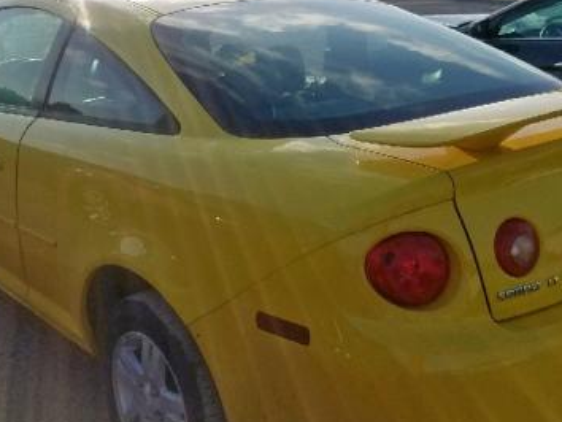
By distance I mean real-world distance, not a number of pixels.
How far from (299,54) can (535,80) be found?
2.96 ft

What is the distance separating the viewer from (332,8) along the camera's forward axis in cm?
326

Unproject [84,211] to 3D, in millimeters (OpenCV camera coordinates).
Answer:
(-630, 2, 2590)

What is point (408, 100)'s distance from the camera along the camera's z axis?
8.46 feet

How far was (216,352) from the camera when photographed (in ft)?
7.08

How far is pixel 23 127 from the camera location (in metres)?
2.94

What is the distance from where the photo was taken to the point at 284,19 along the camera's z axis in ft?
9.80

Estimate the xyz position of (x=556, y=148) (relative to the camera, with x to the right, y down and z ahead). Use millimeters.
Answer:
(712, -162, 2067)

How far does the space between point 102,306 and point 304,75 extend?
102 cm

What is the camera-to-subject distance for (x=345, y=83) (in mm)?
2663

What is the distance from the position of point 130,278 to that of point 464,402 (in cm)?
115

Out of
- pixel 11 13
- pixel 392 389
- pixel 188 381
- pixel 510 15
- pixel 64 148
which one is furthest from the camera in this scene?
pixel 510 15

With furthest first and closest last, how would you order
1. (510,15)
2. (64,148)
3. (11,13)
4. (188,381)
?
(510,15) > (11,13) > (64,148) > (188,381)

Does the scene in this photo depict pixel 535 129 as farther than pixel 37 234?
No

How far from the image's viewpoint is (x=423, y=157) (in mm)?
1986

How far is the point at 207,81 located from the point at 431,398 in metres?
1.19

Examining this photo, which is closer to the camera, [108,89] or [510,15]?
[108,89]

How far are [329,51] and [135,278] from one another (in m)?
1.06

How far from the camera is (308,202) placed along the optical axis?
197 centimetres

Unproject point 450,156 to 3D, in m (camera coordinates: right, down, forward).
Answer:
(0.42, -0.14, 1.99)

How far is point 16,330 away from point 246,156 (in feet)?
6.38

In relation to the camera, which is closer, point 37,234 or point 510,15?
point 37,234

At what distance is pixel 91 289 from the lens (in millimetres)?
2711
